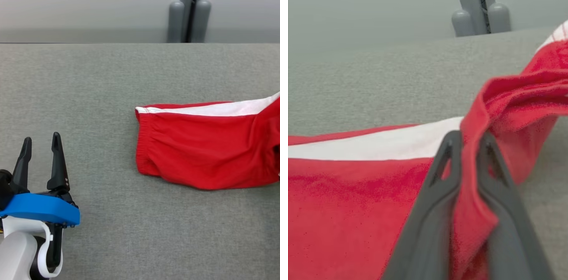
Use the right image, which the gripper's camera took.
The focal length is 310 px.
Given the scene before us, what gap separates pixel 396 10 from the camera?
0.60 metres

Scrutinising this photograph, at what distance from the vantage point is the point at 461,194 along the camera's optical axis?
0.257 feet

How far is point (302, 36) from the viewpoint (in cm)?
71.8

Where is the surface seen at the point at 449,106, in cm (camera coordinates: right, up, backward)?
(1.7, 2.6, -23.4)

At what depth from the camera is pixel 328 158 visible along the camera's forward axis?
0.20 meters

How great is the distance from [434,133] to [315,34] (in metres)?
0.61

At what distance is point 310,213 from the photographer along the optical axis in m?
0.19

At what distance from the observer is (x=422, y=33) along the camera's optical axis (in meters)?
0.63

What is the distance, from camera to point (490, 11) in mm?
549

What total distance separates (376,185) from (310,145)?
0.07 meters

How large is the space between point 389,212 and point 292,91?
0.702ft

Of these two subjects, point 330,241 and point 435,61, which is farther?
point 435,61

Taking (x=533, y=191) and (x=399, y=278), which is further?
(x=533, y=191)

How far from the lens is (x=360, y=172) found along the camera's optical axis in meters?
0.19

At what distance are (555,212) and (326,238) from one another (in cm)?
12.2

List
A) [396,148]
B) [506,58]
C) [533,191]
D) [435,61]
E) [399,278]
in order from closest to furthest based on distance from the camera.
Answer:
[399,278]
[533,191]
[396,148]
[506,58]
[435,61]

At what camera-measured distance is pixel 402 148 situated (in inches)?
7.67

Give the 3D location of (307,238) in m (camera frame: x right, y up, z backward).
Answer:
(-0.064, -0.052, -0.177)

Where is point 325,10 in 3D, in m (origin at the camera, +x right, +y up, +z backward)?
(-0.208, 0.267, -0.646)

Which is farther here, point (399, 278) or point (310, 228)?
point (310, 228)

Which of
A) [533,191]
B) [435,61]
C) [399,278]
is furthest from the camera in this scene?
[435,61]

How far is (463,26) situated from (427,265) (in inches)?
22.66

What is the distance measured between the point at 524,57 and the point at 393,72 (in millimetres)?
123
